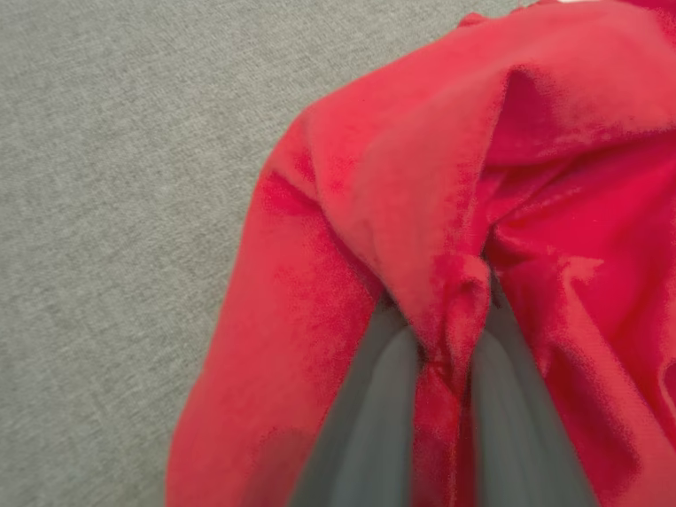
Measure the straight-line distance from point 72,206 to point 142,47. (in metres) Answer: 0.067 metres.
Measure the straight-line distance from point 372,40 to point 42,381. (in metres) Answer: 0.156 metres.
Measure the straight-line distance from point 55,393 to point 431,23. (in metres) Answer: 0.188 metres.
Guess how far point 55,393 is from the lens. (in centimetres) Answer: 12.0 centimetres.
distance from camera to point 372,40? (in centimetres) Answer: 17.5 centimetres.
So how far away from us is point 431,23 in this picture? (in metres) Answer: 0.186 metres.
